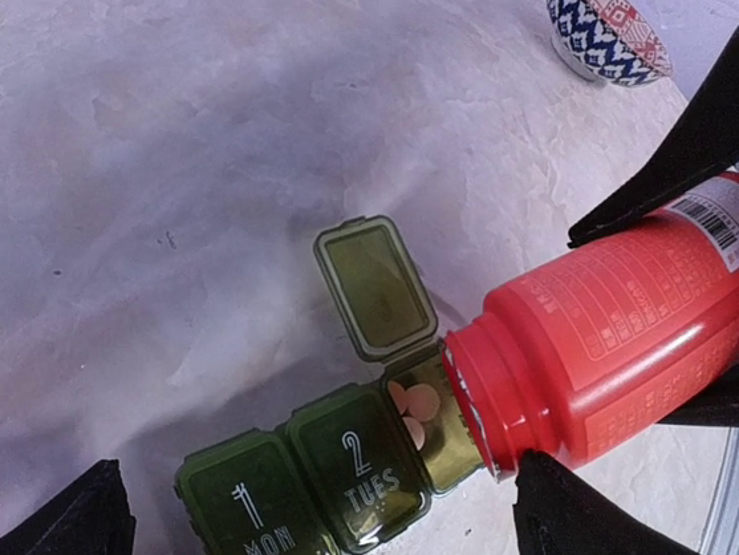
1. The patterned bowl at [601, 36] would end up on which side, left or right, if the picture were turned through 360°?
Right
2. Which side, right or left, should the arm veer to avoid clipping the patterned bowl at [601, 36]?
Left
